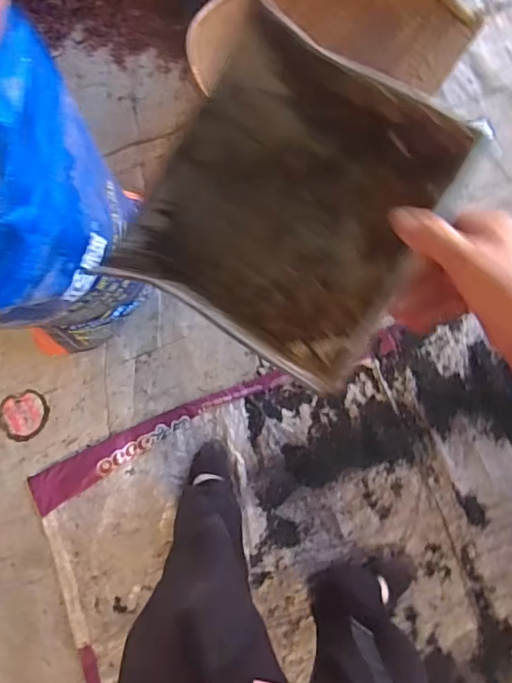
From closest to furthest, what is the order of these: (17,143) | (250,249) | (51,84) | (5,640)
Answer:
(250,249) → (17,143) → (51,84) → (5,640)

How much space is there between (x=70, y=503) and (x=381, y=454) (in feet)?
2.346

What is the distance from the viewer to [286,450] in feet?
4.126

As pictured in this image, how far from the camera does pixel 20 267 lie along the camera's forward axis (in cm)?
56.5

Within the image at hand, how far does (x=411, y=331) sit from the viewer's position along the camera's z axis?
49.30 inches

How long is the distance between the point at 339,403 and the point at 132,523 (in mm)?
542

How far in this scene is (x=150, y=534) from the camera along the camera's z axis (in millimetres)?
1231

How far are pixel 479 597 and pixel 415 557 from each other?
0.524 feet

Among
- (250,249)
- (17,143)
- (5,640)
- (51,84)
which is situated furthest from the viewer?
(5,640)

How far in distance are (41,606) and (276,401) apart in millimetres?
680

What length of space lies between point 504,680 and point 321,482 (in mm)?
551

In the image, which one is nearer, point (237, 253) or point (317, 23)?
point (237, 253)

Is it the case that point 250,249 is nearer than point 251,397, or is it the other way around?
point 250,249

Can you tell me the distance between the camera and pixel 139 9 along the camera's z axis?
1.248 metres

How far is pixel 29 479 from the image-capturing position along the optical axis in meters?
1.217

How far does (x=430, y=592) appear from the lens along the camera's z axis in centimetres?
122.2

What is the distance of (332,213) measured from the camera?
41.1cm

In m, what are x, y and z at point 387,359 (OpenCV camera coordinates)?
(0.309, 0.039, 1.255)

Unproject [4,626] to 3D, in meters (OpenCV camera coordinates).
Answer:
(-0.546, 0.611, 1.205)

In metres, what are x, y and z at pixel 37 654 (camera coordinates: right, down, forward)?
(-0.475, 0.674, 1.214)

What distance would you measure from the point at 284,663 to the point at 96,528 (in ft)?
1.638

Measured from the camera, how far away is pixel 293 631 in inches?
47.74

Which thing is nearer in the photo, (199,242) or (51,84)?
(199,242)
